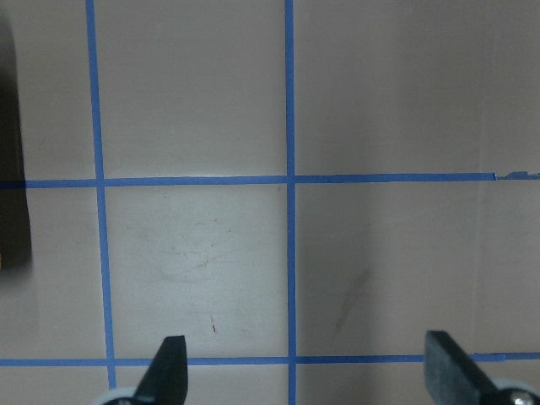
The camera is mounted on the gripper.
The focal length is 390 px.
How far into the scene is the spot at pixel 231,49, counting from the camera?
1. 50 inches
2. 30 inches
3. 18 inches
3
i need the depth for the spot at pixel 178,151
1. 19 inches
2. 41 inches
1
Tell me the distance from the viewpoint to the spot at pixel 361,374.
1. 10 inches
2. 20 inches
2
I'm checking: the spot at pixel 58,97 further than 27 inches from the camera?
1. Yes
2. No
2
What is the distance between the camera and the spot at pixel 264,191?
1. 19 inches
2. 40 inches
1
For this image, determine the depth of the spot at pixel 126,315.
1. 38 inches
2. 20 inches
2
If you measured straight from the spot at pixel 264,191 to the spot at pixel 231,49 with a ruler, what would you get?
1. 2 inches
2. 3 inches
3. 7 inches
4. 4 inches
3
